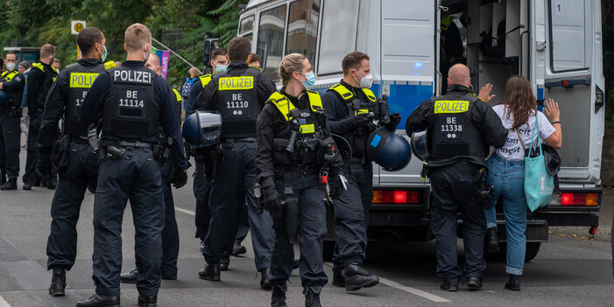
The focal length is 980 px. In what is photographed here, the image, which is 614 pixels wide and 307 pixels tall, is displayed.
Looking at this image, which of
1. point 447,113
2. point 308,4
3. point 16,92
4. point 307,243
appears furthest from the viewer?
point 16,92

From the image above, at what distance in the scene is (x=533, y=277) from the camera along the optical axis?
28.9ft

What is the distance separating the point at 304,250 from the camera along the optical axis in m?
6.57

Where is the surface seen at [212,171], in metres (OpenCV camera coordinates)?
(-0.76, 0.15, 7.84)

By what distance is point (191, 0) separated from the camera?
88.3 feet

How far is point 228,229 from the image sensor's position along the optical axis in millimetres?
7914

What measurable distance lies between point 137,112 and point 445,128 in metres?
2.61

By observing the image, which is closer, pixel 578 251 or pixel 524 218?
pixel 524 218

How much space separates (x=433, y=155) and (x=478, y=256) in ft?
2.97

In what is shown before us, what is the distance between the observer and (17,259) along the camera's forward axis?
882 centimetres

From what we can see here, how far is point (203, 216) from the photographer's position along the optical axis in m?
8.94

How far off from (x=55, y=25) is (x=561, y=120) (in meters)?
40.3

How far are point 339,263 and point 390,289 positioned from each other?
0.46m

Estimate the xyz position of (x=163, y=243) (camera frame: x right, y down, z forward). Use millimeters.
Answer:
(-1166, 732, 7931)

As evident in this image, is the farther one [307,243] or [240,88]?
[240,88]

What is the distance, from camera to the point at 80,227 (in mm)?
10996

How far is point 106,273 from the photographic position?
6689 mm

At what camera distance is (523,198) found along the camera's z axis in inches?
315

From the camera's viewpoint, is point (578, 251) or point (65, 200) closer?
point (65, 200)

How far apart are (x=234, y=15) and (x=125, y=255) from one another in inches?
484

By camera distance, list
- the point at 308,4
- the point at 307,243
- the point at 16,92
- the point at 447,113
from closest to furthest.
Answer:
the point at 307,243 → the point at 447,113 → the point at 308,4 → the point at 16,92

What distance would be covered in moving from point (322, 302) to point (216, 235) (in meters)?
1.13

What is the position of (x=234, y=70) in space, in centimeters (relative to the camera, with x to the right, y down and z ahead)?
(-60, -68, 801)
